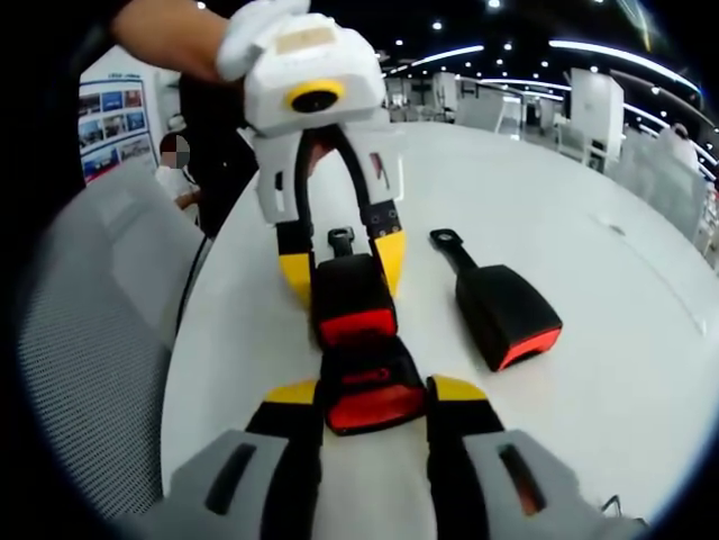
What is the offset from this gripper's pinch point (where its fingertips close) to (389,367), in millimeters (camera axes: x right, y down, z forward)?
(7, -18, -17)

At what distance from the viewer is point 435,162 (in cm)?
46.3

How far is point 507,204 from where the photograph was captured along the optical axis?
287mm

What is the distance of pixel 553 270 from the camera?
0.583ft

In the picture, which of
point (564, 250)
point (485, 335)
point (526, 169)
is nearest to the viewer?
point (485, 335)

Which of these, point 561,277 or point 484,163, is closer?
point 561,277

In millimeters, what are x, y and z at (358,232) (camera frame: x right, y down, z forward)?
(-9, -47, 257)

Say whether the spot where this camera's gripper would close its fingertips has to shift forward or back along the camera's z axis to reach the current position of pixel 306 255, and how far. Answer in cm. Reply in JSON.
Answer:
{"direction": "forward", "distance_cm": 2.8}

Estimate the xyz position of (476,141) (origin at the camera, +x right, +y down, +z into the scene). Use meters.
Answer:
(0.399, -0.490, 0.699)

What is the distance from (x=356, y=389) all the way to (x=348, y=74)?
0.141 metres

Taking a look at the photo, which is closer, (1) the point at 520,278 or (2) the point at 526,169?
(1) the point at 520,278

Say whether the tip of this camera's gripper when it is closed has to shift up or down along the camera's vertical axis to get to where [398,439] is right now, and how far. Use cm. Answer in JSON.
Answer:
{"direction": "down", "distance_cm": 2.2}

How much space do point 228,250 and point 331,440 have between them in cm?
25.9

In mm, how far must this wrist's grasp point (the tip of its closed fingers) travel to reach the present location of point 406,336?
39

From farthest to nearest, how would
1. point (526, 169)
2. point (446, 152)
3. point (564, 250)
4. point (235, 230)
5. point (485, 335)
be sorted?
point (446, 152) > point (526, 169) > point (235, 230) > point (564, 250) > point (485, 335)

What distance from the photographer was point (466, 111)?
1236 millimetres

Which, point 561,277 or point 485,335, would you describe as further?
point 561,277

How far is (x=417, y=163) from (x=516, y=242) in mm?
319

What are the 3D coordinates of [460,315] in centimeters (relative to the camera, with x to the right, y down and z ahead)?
(6.5, 2.8, 15.7)

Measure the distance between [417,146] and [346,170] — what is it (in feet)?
0.938

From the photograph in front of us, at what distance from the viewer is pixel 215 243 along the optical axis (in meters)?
0.291

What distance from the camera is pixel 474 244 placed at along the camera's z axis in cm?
22.0

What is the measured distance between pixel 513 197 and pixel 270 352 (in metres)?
0.377

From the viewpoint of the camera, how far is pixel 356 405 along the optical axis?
0.095m

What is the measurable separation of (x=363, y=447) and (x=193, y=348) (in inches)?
6.16

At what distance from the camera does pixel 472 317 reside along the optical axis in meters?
0.139

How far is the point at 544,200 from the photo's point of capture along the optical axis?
29.7 centimetres
